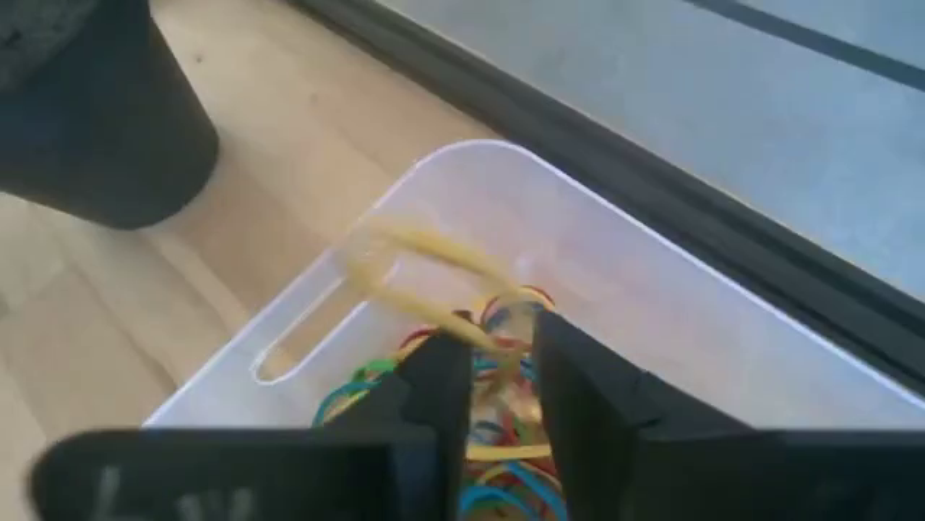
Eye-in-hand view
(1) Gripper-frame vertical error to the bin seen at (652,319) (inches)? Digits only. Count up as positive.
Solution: -1.3
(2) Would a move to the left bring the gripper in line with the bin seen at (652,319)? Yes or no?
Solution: No.
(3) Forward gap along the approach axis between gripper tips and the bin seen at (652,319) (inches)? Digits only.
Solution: 2.7
